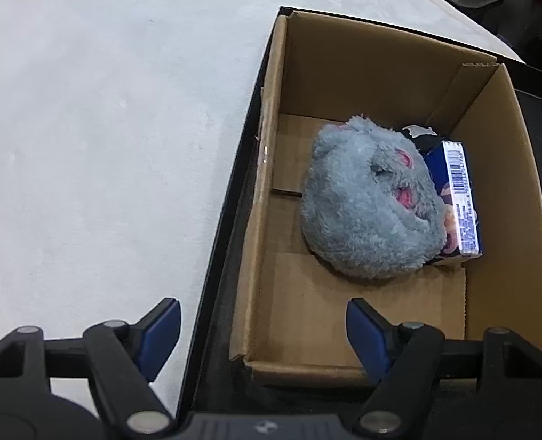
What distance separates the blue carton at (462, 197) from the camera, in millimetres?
213
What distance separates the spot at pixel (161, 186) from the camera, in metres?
0.27
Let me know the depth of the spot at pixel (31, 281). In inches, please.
9
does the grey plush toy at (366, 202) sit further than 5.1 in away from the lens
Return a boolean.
true
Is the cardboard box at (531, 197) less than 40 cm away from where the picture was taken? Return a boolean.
true
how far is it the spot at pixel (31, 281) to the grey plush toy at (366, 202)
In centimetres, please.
23
